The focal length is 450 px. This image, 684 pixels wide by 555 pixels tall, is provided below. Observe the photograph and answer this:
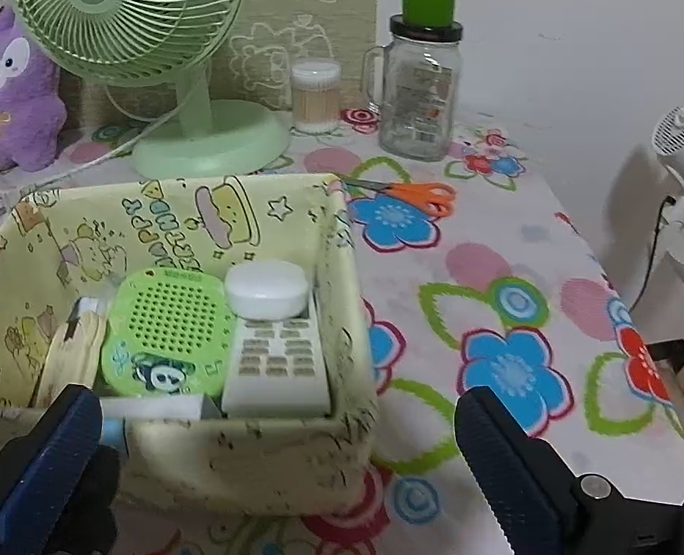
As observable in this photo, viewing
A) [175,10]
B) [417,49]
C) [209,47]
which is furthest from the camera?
[417,49]

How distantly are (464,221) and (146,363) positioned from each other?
28.4 cm

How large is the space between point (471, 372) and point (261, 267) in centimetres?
14.4

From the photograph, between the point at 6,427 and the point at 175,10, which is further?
the point at 175,10

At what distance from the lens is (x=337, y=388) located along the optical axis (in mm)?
174

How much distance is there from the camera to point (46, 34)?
0.280 meters

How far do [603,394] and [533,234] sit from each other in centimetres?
16.4

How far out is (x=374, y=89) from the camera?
54.0 centimetres

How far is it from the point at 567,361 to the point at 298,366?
0.635 ft

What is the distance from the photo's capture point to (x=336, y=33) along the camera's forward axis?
19.33 inches

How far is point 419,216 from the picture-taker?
15.19 inches

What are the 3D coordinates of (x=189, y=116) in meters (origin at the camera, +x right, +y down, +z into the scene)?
(-0.153, -0.166, 0.426)

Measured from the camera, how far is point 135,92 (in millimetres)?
509

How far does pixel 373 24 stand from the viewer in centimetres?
48.7

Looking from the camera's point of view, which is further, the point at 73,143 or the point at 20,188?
the point at 73,143

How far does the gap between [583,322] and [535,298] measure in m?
0.043

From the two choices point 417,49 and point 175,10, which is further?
point 417,49

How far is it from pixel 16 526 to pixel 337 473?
0.122 m

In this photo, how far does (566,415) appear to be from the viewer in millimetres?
250

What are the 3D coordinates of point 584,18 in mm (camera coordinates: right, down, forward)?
(348, -345, 483)

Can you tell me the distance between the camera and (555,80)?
0.548 meters

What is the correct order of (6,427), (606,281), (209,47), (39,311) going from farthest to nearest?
(606,281) → (209,47) → (39,311) → (6,427)

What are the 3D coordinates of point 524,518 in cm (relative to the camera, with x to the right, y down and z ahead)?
(3.9, 4.9, 7.9)
